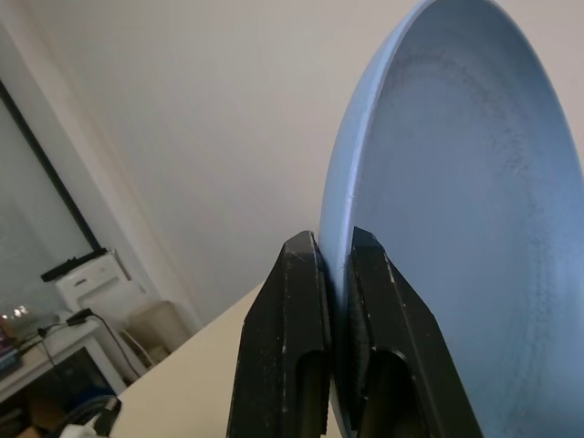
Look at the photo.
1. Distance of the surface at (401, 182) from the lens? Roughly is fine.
Its depth is about 0.13 meters.
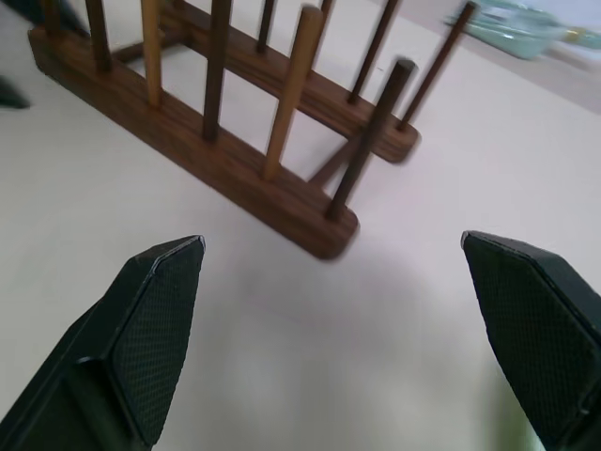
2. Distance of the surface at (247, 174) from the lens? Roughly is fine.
Its depth is about 0.18 meters.
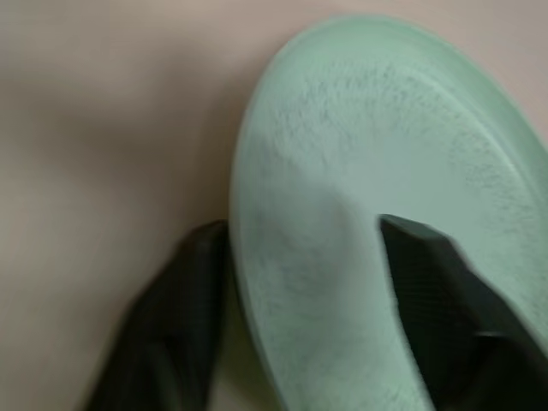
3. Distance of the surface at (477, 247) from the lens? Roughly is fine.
Its depth is about 0.17 meters.
